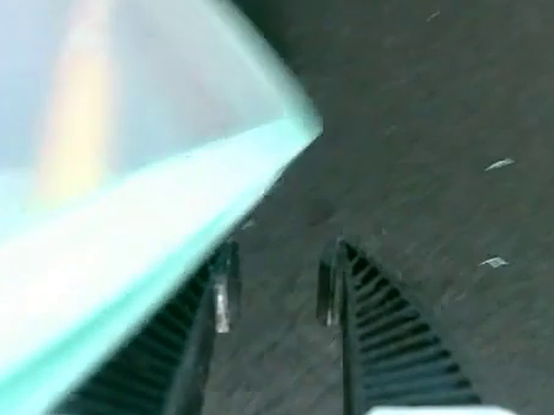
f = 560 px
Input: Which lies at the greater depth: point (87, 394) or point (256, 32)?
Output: point (256, 32)
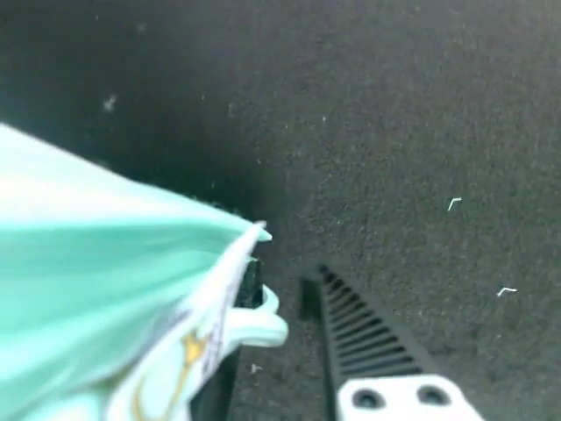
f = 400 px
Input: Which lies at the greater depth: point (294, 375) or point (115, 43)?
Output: point (115, 43)
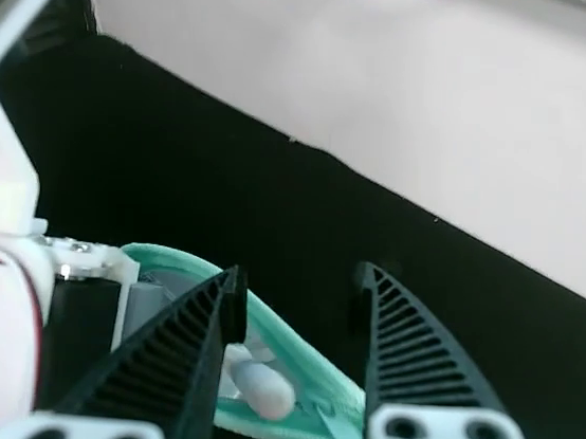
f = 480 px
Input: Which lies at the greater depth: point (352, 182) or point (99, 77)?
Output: point (99, 77)
